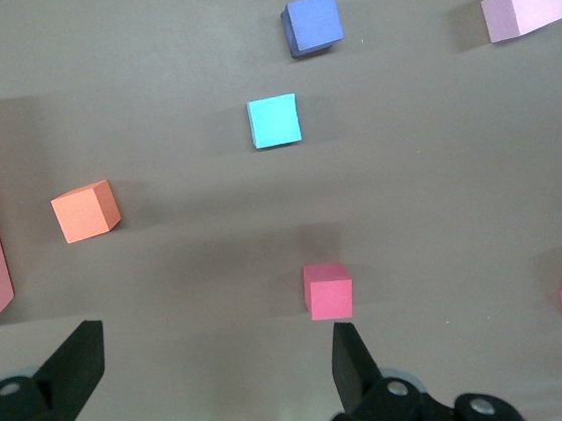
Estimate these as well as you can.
A graduated filter darkens the photo progressively toward its top edge. Which of the blue block at pixel <312, 23> or the small matte sky-blue foam cube at pixel <273, 115> gets darkened more?
Options: the small matte sky-blue foam cube | the blue block
=> the blue block
If this image were rotated 180 degrees, which side of the gripper would the small matte sky-blue foam cube at pixel <273, 115> be on, left or right?
Options: left | right
=> left
Viewed upside down, would the blue block at pixel <312, 23> look lower in the photo than the small matte sky-blue foam cube at pixel <273, 115>?
Options: yes | no
=> yes
